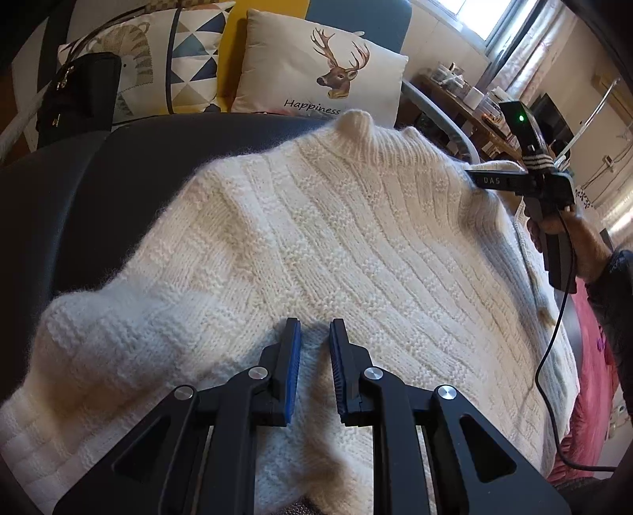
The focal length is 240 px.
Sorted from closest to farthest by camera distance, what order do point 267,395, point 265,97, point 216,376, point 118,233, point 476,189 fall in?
point 267,395, point 216,376, point 118,233, point 476,189, point 265,97

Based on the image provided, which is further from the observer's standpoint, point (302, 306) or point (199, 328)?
point (302, 306)

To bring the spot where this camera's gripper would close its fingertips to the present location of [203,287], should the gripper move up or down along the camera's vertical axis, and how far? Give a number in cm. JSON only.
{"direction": "up", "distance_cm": 2.4}

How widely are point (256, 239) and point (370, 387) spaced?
86 mm

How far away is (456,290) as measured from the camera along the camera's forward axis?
6.25 inches

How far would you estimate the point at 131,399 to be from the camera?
0.07m

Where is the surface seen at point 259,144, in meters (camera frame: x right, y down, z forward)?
(-0.045, -0.103, 0.188)

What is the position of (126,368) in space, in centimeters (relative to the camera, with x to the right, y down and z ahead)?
(-8.2, 4.7, 7.7)

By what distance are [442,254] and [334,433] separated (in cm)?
14.8

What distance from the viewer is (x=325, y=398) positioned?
10.1 cm

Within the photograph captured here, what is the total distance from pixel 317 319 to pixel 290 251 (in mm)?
38

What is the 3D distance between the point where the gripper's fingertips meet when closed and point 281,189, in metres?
0.08

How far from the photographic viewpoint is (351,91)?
1.759ft

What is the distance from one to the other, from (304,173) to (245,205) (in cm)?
5.1

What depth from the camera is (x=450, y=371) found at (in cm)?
11.9

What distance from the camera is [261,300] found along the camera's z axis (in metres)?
0.11

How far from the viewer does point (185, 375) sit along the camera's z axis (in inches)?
3.53

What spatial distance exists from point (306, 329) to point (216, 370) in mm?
48

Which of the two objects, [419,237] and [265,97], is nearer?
[419,237]

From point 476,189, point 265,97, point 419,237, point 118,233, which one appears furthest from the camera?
point 265,97

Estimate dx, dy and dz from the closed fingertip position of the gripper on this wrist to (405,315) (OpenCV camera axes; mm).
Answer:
(55, -4, 3)

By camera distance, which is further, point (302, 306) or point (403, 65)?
point (403, 65)

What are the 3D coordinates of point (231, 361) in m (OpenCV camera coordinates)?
(-0.036, 0.044, 0.099)

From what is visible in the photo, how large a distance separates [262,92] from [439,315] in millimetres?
605

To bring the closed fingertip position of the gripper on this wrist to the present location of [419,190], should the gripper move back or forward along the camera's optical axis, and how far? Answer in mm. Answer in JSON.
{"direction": "forward", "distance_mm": 48}

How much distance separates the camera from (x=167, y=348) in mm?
89

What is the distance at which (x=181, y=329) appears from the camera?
0.10m
